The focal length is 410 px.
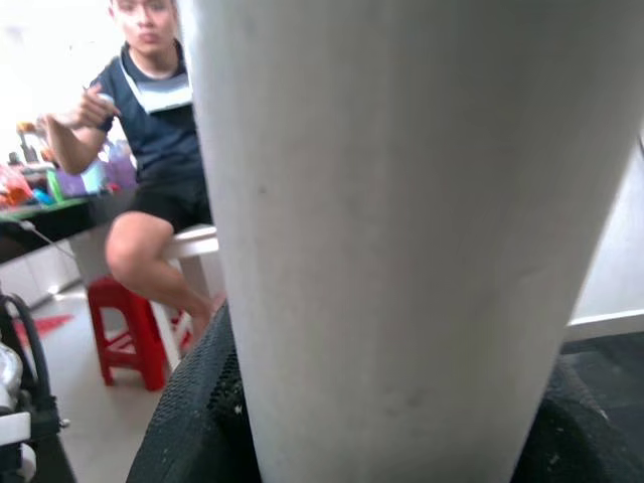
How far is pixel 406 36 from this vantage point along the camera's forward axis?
0.129 ft

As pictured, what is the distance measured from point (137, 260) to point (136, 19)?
0.603 meters

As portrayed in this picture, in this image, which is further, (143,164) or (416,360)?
(143,164)

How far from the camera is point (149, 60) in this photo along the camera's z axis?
1.112 metres

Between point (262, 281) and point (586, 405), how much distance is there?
0.175 ft

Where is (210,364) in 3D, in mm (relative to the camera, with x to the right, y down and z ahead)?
(-18, 21, 64)

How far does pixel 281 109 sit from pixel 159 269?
115.0 cm

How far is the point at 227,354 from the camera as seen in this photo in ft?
0.215

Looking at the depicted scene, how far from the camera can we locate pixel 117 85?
1.150 meters

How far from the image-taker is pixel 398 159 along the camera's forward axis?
0.043 metres

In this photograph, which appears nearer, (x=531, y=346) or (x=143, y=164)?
(x=531, y=346)

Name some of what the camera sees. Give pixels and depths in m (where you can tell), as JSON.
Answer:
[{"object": "seated person", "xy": [152, 150], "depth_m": 1.233}, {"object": "red stool", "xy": [126, 338]}]

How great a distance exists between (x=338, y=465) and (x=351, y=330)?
0.87 inches

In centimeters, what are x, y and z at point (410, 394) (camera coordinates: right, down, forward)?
(1.2, 2.2, 5.6)

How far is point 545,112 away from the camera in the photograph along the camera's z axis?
0.134ft

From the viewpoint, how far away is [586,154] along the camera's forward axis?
4.3 cm

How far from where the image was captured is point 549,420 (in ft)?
0.200
